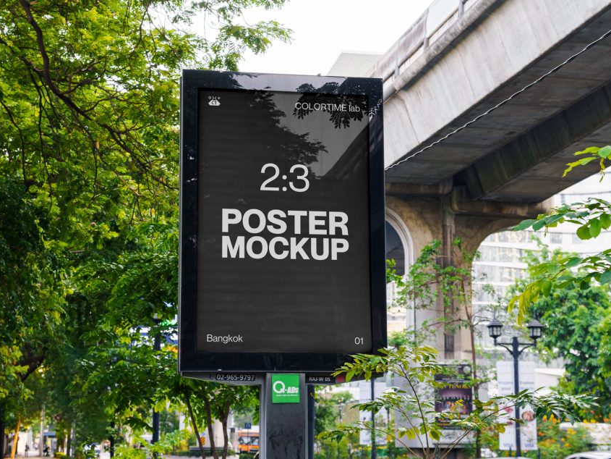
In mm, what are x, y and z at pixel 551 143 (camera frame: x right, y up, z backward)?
(6930, 2416, -23723)

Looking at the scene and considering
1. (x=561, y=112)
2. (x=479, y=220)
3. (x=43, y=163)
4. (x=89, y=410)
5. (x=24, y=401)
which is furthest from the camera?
(x=479, y=220)

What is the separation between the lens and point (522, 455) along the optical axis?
27.8 m

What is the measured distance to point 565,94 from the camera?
20290 mm

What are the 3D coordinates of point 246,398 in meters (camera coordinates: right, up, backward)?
(-0.75, -2.13, -10.55)

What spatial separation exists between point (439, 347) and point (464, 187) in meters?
6.19

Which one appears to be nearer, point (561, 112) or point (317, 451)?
point (561, 112)

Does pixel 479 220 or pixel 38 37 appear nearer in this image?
pixel 38 37

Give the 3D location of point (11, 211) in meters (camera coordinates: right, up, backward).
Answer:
(-4.08, 0.25, -11.58)

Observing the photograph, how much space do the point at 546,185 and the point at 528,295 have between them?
2530 centimetres

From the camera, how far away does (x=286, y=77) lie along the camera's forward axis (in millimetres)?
5530

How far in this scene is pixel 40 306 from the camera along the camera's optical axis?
1358 centimetres

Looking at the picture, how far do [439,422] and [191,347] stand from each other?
6.57ft

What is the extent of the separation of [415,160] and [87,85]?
15.7 metres

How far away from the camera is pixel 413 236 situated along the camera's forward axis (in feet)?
107

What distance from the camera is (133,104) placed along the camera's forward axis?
12.7m

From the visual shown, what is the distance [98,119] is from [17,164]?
2.08 m

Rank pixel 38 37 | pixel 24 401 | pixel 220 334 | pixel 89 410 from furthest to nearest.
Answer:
1. pixel 24 401
2. pixel 89 410
3. pixel 38 37
4. pixel 220 334

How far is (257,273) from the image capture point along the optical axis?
17.1 feet

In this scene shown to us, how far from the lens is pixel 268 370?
5.09 metres

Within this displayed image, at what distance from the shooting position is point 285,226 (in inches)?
208

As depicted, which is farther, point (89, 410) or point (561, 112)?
point (561, 112)

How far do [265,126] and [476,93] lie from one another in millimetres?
15476
